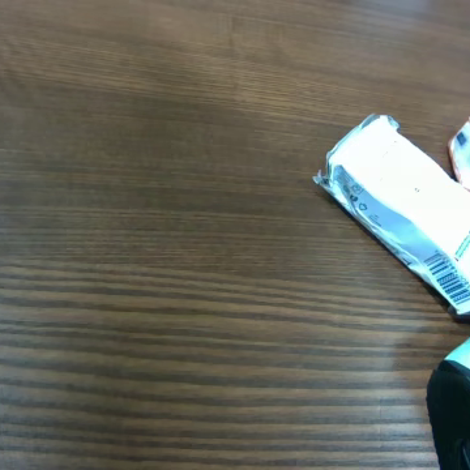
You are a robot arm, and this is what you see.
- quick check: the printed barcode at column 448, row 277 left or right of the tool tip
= right
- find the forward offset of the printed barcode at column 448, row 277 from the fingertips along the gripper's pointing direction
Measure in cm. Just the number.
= 12.8
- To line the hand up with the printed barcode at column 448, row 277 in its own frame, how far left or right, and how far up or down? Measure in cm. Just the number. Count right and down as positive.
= (12.9, 5.0)
